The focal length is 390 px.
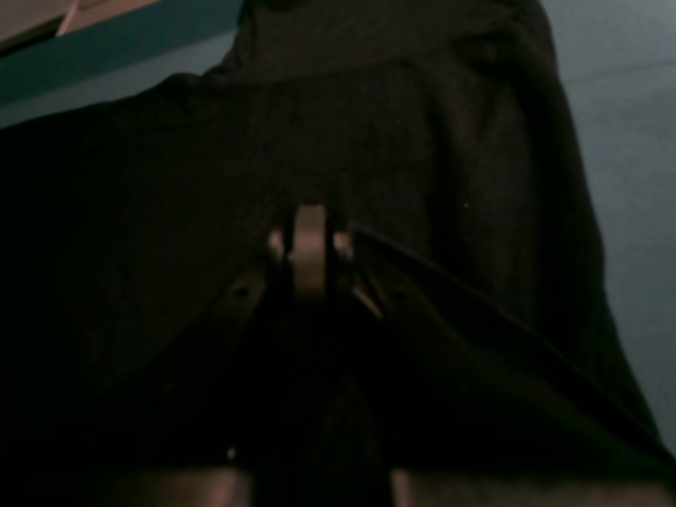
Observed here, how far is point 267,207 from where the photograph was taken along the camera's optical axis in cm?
23.8

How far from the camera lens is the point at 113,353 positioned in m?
0.221

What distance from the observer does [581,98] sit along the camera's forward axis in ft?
0.711

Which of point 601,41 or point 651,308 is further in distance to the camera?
point 601,41

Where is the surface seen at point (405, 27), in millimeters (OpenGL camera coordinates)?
(48, 160, -274)

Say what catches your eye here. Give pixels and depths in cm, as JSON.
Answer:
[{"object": "T-shirt", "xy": [362, 120], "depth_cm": 24.7}]

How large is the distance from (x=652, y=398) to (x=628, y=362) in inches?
0.56

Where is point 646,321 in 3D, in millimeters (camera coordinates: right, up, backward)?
(126, -28, -162)

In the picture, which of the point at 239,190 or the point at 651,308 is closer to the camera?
the point at 651,308

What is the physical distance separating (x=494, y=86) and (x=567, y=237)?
104mm

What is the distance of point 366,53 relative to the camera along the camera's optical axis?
0.893 ft

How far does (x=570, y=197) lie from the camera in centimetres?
19.2

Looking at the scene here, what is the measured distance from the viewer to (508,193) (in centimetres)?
20.0

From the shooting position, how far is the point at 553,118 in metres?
0.214

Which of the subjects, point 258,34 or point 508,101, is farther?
point 258,34

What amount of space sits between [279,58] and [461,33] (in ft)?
0.433

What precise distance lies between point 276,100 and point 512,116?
15.6 centimetres

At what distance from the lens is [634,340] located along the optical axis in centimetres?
16.0
